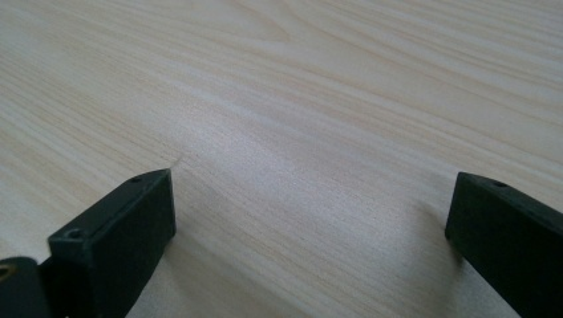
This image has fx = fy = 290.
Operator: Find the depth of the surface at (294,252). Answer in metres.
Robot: roughly 0.095m
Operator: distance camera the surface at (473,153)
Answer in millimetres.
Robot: roughly 112mm
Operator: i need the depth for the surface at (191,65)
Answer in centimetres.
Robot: roughly 13.3cm
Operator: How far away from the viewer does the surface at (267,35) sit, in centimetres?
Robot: roughly 14.3cm
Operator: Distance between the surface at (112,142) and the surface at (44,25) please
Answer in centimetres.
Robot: roughly 8.8cm
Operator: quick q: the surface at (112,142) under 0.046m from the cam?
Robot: no
